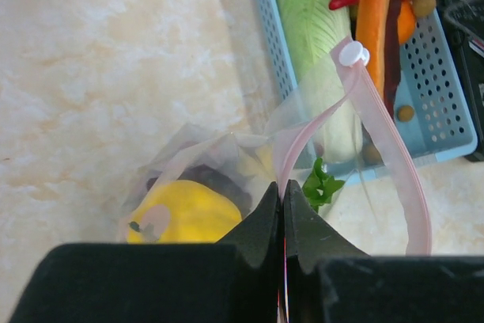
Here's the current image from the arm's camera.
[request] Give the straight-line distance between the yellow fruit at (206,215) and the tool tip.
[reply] 14.4 cm
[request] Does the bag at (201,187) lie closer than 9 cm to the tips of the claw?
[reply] no
